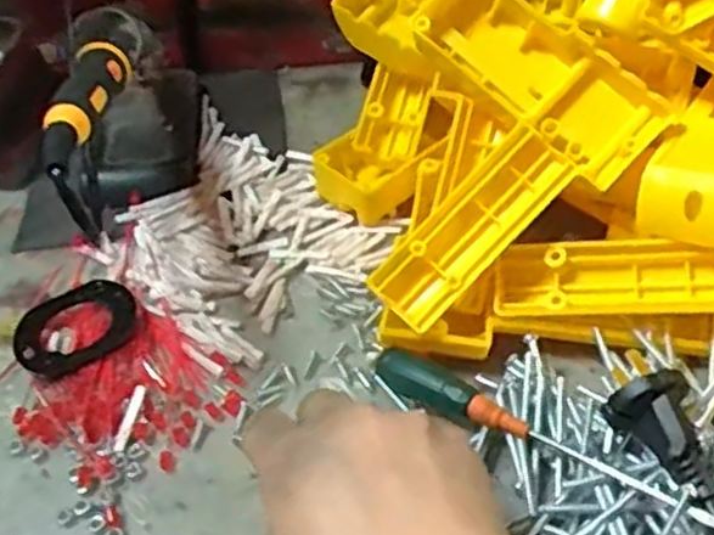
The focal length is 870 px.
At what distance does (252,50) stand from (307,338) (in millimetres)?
236

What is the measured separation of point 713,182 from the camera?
350 millimetres

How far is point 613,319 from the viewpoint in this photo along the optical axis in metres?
0.373

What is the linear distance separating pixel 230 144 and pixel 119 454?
0.642 feet

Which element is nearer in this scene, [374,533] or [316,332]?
[374,533]

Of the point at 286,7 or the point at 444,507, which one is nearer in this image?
the point at 444,507

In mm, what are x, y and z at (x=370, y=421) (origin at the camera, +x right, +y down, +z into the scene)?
(4, 48, 270)

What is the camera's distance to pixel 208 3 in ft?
1.751

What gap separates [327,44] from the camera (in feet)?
1.795

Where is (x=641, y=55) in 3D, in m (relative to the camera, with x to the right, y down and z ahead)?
(0.134, -0.100, 0.410)

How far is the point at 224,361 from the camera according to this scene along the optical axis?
1.311 feet

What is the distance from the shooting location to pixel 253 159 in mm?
489

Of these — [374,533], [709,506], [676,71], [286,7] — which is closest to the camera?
[374,533]

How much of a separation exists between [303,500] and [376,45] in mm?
281

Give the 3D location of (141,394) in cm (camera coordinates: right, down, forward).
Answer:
(-9.5, 5.6, 38.5)

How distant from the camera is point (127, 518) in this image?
0.352m

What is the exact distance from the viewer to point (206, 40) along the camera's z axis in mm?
560

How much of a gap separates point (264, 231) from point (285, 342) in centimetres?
7.1

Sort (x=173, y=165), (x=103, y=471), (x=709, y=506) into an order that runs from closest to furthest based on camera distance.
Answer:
1. (x=709, y=506)
2. (x=103, y=471)
3. (x=173, y=165)

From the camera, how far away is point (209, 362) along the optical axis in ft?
1.313

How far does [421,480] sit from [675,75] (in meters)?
0.249

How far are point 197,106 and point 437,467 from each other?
0.329m

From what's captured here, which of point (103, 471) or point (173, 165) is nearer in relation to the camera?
point (103, 471)
